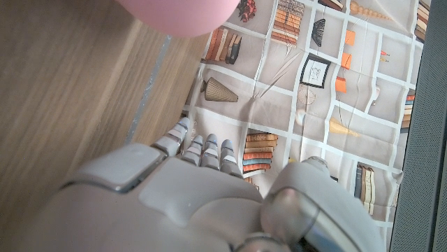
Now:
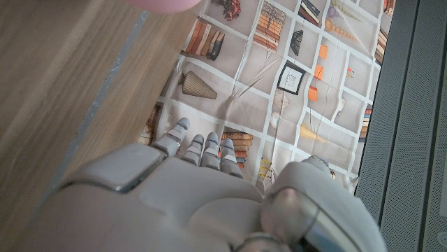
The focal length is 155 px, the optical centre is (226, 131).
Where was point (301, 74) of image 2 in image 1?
[326, 65]
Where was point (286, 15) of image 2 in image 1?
[304, 6]
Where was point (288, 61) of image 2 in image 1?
[310, 54]
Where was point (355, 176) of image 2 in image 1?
[399, 172]
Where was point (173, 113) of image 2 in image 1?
[198, 120]
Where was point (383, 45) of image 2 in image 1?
[425, 20]
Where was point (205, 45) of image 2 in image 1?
[223, 50]
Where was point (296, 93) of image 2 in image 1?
[322, 86]
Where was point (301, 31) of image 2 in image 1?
[323, 20]
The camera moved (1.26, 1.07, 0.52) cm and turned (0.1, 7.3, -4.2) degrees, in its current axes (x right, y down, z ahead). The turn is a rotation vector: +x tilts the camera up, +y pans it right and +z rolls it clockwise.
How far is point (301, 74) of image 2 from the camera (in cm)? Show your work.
Match in image 1: (326, 65)
Lens distortion: small, but non-square pixels can throw off triangulation
Depth ≈ 64.4 cm
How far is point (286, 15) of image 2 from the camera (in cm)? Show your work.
Match in image 1: (304, 6)
Lens distortion: small, but non-square pixels can throw off triangulation
Depth ≈ 64.4 cm
